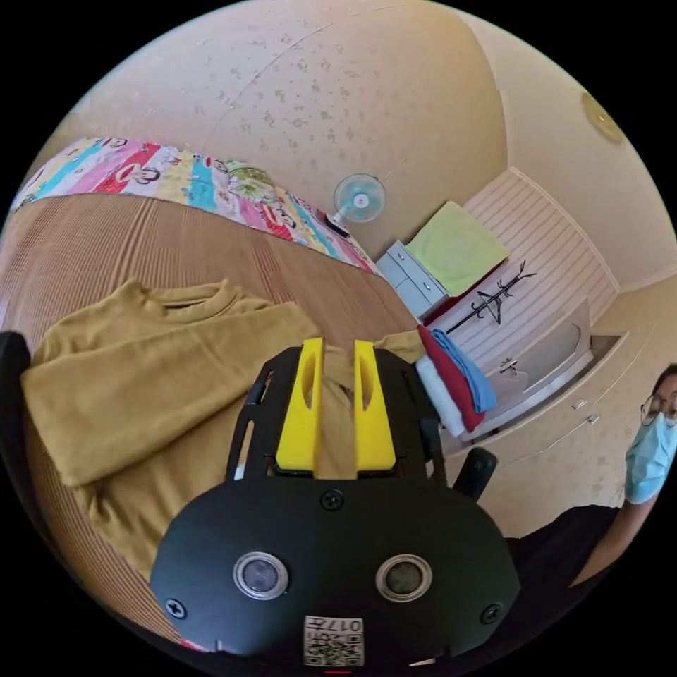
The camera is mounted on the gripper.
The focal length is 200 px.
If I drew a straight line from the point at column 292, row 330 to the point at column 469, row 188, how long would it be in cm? 304.2 centimeters.
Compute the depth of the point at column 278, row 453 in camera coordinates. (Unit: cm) 6.2 centimeters.
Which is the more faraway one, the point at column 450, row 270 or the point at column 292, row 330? The point at column 450, row 270.
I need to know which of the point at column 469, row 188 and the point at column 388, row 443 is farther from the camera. The point at column 469, row 188.
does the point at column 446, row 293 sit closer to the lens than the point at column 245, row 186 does No.
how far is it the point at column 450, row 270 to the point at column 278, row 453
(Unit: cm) 256.1 centimeters.
